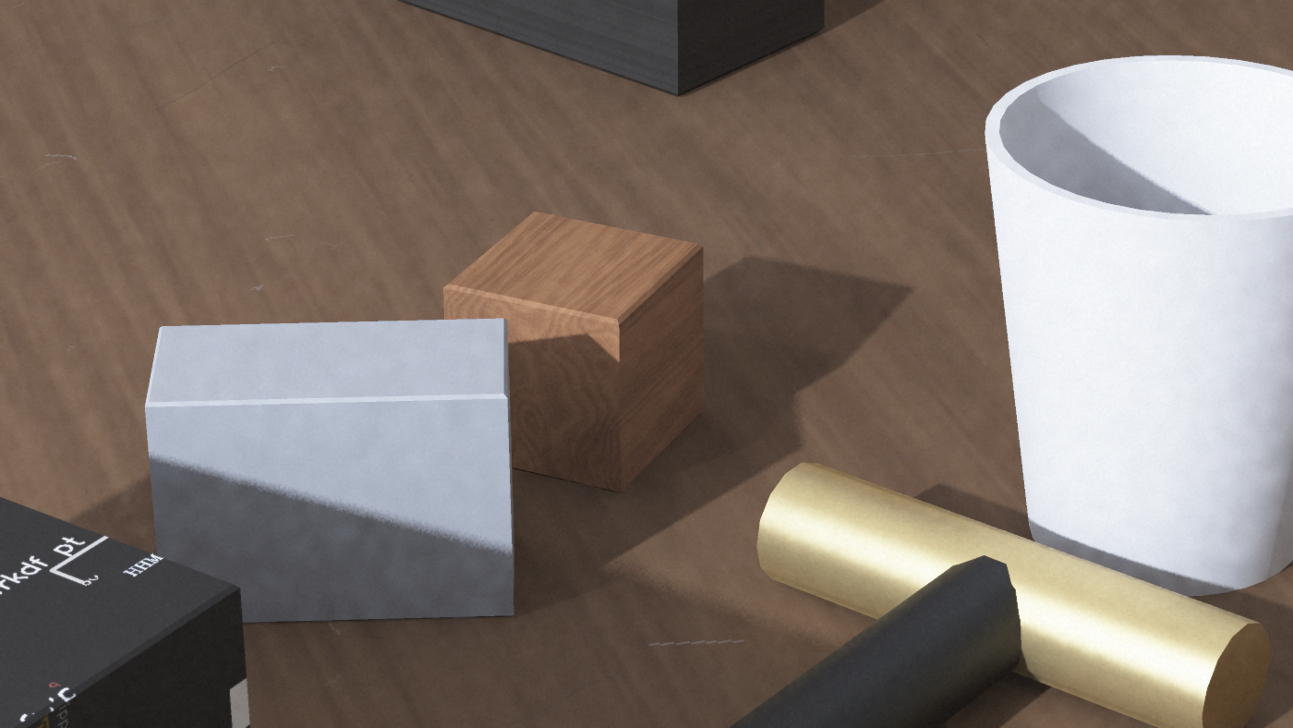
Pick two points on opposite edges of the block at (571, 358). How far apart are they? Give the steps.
Physical size: about 6.1 cm
Endpoints: (548, 476), (598, 224)
Apparent size = sqrt((598 - 548)^2 + (476 - 224)^2) = 257 px
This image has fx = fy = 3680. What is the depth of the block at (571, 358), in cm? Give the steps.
Depth = focal length * physical size / apparent size = 3680 * 6.1 / 257 = 87.3 cm
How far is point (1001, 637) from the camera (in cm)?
74.8
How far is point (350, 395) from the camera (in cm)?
76.6
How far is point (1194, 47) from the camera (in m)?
1.069
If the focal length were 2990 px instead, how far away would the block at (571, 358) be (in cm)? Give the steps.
Depth = focal length * physical size / apparent size = 2990 * 6.1 / 257 = 71.0 cm
